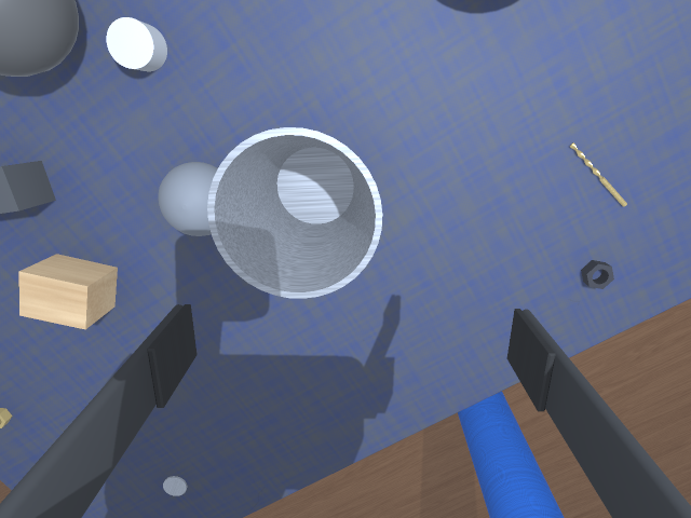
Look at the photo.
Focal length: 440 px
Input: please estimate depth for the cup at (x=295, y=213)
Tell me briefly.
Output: 27.7 centimetres from the camera.
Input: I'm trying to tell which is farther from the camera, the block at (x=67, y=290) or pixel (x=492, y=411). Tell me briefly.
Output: Probably pixel (x=492, y=411).
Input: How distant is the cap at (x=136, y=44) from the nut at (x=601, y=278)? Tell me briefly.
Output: 31.0 centimetres
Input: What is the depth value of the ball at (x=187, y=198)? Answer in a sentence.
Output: I'd say 23.8 centimetres.
